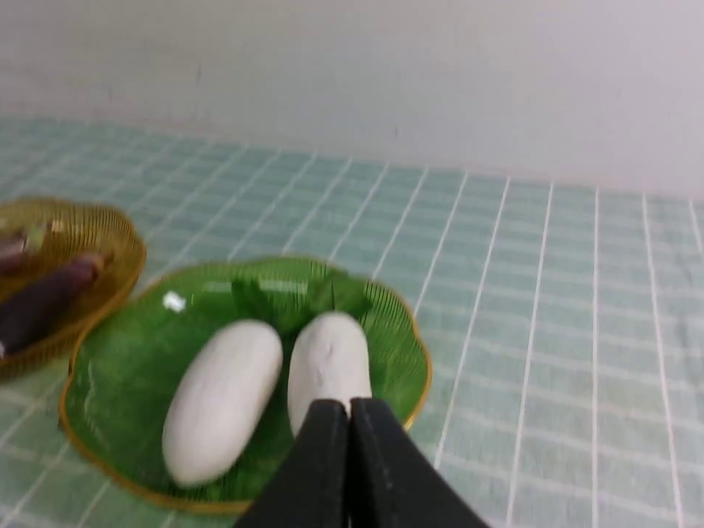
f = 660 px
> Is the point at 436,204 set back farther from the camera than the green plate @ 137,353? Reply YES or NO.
YES.
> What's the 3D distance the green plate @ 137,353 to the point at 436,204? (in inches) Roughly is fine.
Around 15 in.
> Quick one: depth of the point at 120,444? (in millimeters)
Around 438 mm.
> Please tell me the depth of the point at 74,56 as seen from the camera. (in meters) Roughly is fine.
Around 0.93 m.
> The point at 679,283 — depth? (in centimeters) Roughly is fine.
Around 62 cm.
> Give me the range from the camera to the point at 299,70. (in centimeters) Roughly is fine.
Around 83 cm.
